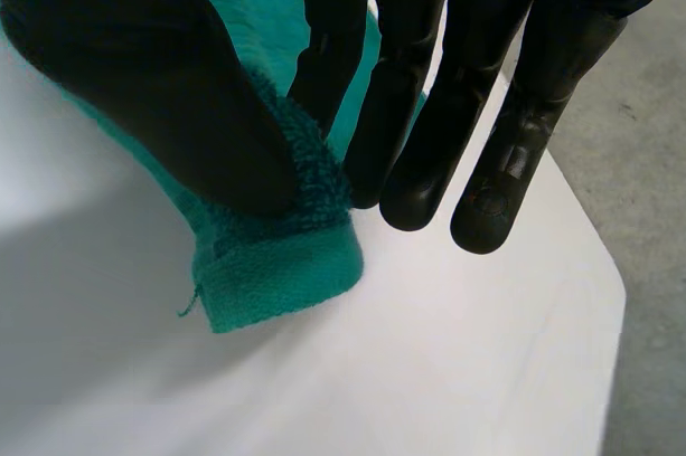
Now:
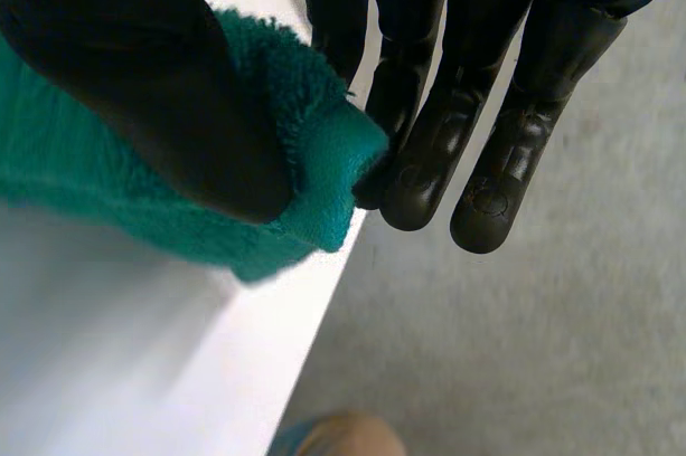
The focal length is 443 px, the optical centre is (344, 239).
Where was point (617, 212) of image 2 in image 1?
out of view
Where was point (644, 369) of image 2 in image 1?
out of view
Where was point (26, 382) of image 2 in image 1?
out of view
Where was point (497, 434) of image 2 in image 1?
out of view
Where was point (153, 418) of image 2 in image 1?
out of view
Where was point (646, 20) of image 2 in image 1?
out of view
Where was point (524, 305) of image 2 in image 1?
out of view
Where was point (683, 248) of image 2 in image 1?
out of view
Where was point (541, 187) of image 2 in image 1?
out of view
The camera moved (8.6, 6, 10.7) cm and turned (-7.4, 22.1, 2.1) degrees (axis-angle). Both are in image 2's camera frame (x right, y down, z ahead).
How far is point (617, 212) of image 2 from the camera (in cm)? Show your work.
In image 1: out of view, so can't triangulate
Estimated depth ~ 57.3 cm
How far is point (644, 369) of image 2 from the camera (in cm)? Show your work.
In image 1: out of view, so can't triangulate
Estimated depth ~ 62.9 cm
